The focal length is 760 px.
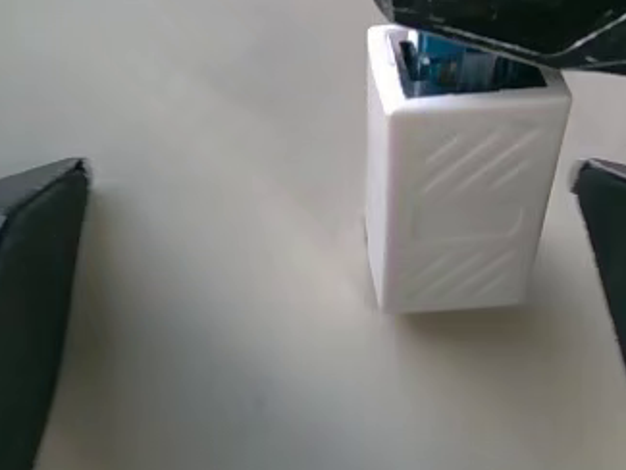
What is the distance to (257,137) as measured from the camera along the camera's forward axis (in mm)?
111

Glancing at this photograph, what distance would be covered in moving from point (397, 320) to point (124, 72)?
0.180 feet

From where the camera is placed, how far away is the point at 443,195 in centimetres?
8.9

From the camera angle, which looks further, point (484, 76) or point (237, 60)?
point (237, 60)

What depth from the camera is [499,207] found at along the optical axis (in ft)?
0.298

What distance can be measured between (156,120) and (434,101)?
0.150ft

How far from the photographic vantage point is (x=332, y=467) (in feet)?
0.307

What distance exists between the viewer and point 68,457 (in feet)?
0.289

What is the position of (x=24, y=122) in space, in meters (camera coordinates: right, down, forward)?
(-0.042, -0.016, 0.107)

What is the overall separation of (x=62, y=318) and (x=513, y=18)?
60 mm

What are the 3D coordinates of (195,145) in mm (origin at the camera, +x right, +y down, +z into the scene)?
(-17, -13, 110)

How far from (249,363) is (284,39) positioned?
0.171 feet

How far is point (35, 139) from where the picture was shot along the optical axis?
0.348ft

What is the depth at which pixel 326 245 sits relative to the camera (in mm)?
106

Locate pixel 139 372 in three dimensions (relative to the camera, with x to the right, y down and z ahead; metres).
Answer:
(-0.021, 0.017, 0.095)

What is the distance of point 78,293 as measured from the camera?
0.098m

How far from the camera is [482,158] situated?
8.7 cm

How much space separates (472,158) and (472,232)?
0.010m
